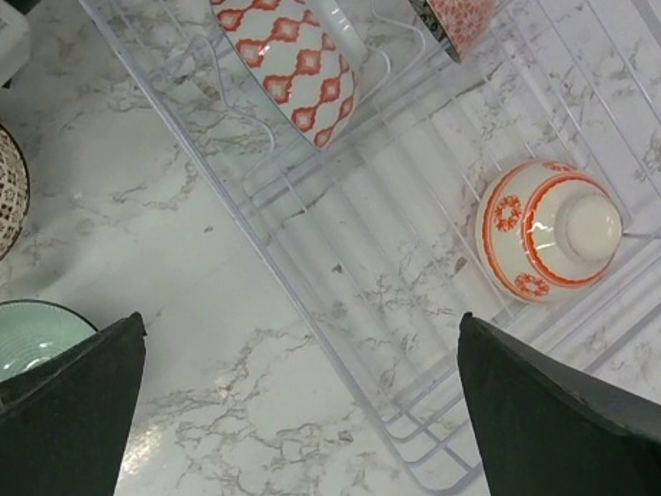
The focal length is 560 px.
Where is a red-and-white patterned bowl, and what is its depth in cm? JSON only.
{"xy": [548, 222], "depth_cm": 38.8}
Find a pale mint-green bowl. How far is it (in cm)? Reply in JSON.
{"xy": [5, 339], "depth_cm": 35.3}
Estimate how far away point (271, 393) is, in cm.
41.6
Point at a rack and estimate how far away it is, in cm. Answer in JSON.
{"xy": [577, 79], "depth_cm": 48.0}
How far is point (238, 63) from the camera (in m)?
0.422
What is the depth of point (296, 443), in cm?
41.8
